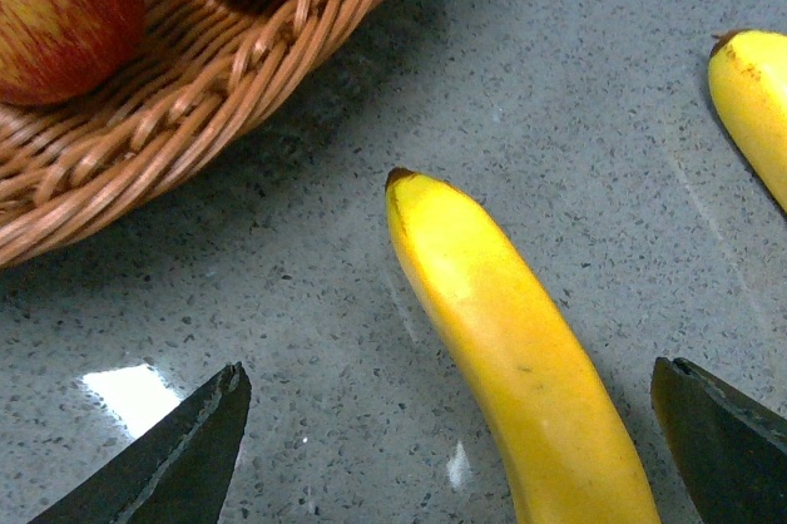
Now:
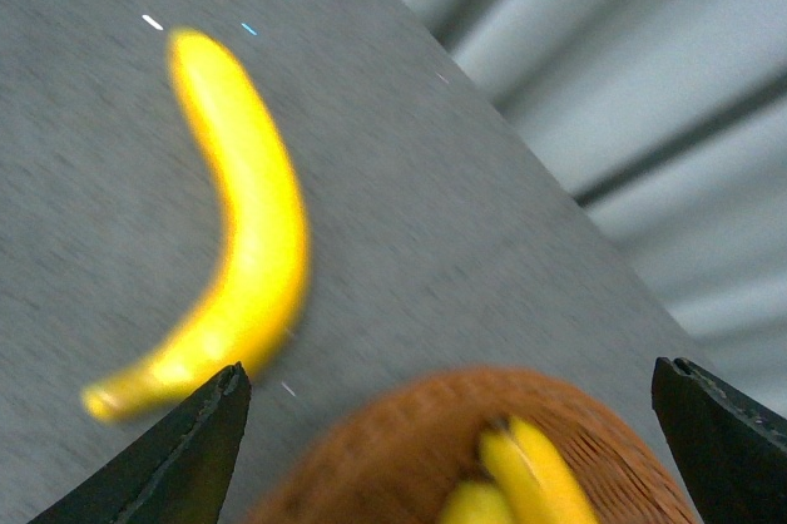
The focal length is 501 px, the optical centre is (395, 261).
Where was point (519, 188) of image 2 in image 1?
out of view
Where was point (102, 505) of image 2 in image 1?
on the gripper
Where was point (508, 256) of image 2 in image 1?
out of view
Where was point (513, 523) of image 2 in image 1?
out of view
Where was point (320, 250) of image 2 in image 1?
out of view
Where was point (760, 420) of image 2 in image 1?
on the gripper
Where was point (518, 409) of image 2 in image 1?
out of view
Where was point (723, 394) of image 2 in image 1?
on the gripper
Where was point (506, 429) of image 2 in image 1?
out of view
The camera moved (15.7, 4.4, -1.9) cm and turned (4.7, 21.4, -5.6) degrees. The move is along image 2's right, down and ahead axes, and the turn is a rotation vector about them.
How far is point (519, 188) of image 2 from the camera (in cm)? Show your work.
Match in image 1: out of view, so can't triangulate
Depth by eye ≈ 40.2 cm
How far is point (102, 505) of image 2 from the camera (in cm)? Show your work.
Match in image 1: it moves with the camera, so can't triangulate
Depth by eye ≈ 6.3 cm
